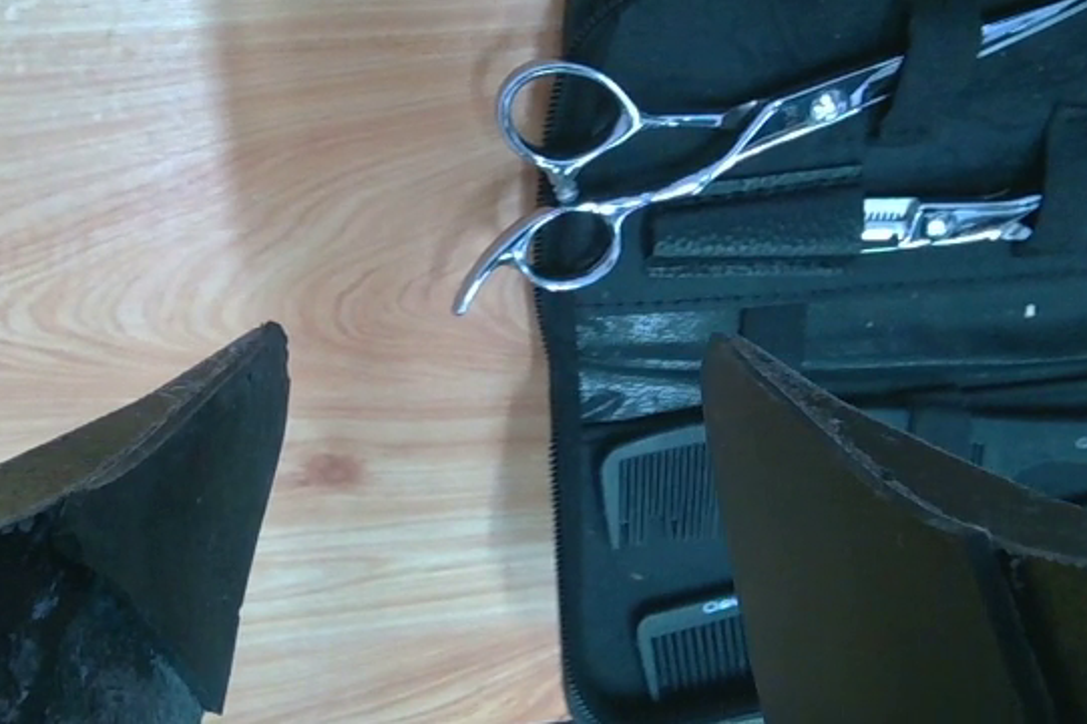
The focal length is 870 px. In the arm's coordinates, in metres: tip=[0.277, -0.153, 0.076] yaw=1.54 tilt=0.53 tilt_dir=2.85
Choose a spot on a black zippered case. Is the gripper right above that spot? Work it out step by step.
Black zippered case: at (1079, 377)
Spot straight below the gripper: (452, 219)
Gap right in the picture ~ 0.182 m
Gap up in the picture ~ -0.051 m
Picture right, in the arm's axes = (cos(yaw), sin(yaw)) = (cos(1.54), sin(1.54)) = (0.031, 1.000)
Picture up, in the arm's axes = (-sin(yaw), cos(yaw)) = (-1.000, 0.031)
Move = gap right * picture right + gap up * picture up = 0.182 * (0.031, 1.000) + (-0.051) * (-1.000, 0.031) = (0.057, 0.180) m
Target = tip + move = (0.277, -0.153) + (0.057, 0.180) = (0.334, 0.027) m
Distance to move = sqrt(0.057**2 + 0.180**2) = 0.189 m
Lined up (within 0.02 m)? 0.189 >= 0.02, so no
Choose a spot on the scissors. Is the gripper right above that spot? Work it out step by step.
Scissors: at (778, 119)
Spot straight below the gripper: (452, 219)
Gap right in the picture ~ 0.075 m
Gap up in the picture ~ 0.026 m
Picture right, in the arm's axes = (cos(yaw), sin(yaw)) = (cos(1.54), sin(1.54)) = (0.031, 1.000)
Picture up, in the arm's axes = (-sin(yaw), cos(yaw)) = (-1.000, 0.031)
Move = gap right * picture right + gap up * picture up = 0.075 * (0.031, 1.000) + 0.026 * (-1.000, 0.031) = (-0.024, 0.076) m
Target = tip + move = (0.277, -0.153) + (-0.024, 0.076) = (0.253, -0.077) m
Distance to move = sqrt((-0.024)**2 + 0.076**2) = 0.080 m
Lined up (within 0.02 m)? 0.080 >= 0.02, so no
